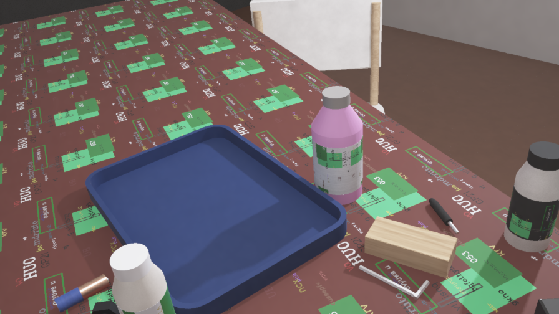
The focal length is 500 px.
Tell which is farther away: the point at (346,94) or the point at (528,138).
The point at (528,138) sits farther back.
Tell me how far into the scene the bottle seen at (338,147) sits, measured from the camera. Roughly is fine.
Estimated at 538 mm.
Distance between the point at (346,94) and the bottle seen at (338,147) please
Roughly is fine.
It's about 57 mm.
